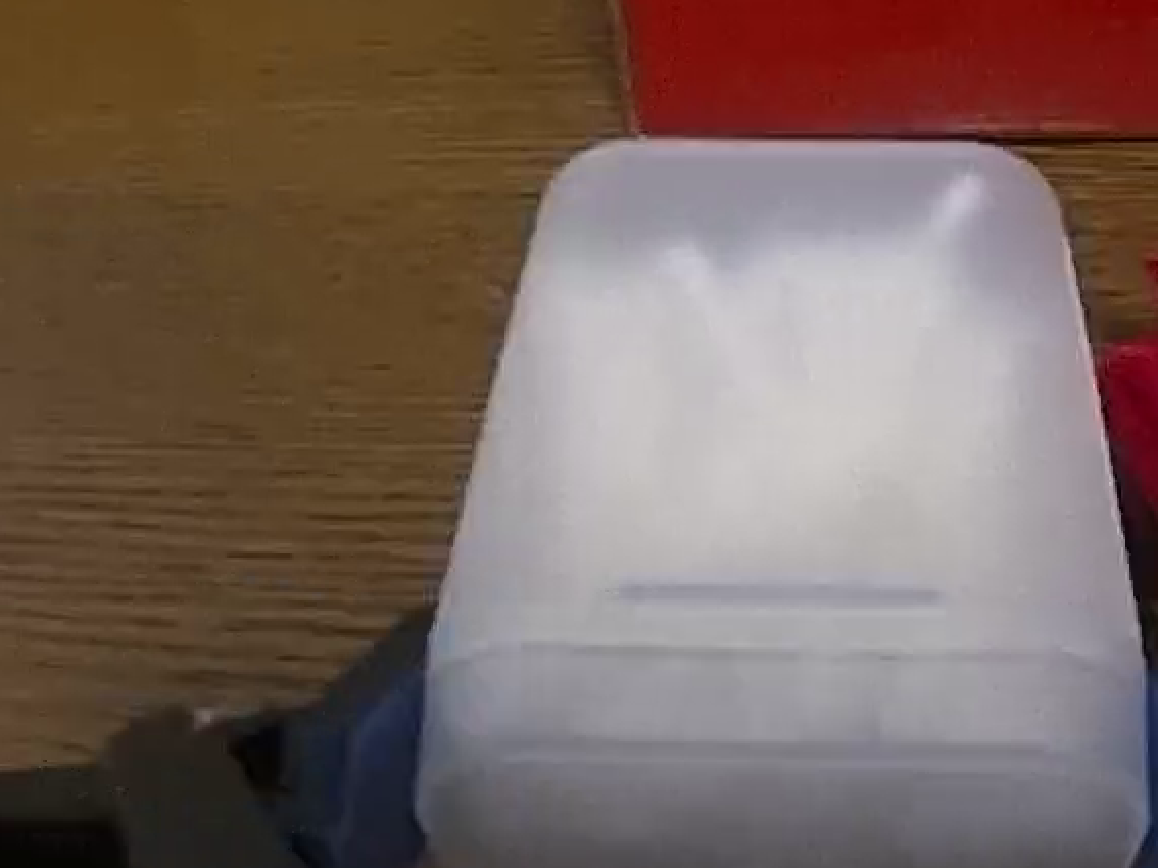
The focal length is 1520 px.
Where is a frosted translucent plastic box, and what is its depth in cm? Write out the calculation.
Pixel: (785, 566)
Opposite edges: (450, 550), (1126, 550)
Span in pixels = 1126 − 450 = 676 px
Actual span ≈ 5.6 cm
Distance = focal length × actual span ÷ span in pixels = 1520 × 5.6 ÷ 676 = 12.6 cm
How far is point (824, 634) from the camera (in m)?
0.113
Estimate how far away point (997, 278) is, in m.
0.142
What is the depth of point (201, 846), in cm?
8.0
